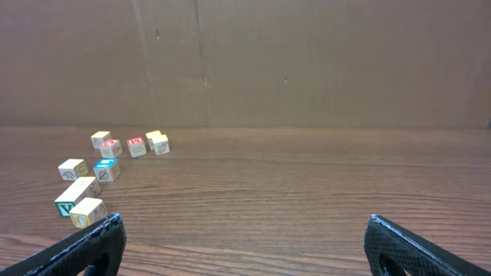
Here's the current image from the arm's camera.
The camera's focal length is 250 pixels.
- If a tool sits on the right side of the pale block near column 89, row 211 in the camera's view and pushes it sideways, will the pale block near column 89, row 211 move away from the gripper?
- yes
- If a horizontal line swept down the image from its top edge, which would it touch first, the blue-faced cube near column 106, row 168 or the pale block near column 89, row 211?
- the blue-faced cube
